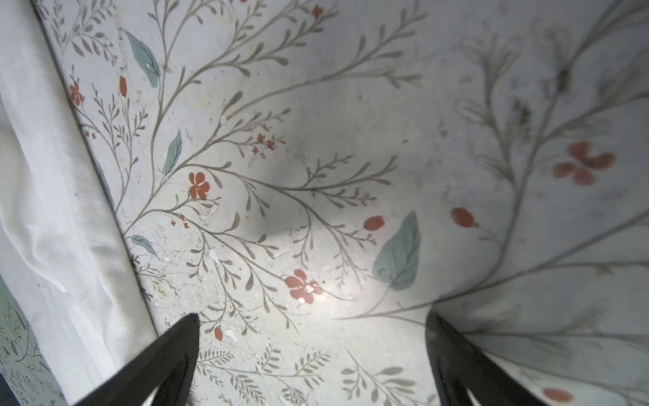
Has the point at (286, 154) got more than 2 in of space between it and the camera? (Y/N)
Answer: Y.
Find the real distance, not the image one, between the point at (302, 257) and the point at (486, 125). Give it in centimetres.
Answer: My estimate is 9 cm.
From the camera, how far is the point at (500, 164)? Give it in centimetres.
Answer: The depth is 7 cm.
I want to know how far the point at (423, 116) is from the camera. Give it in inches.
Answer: I'd say 3 in.
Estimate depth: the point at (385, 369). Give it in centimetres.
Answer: 11 cm, roughly.
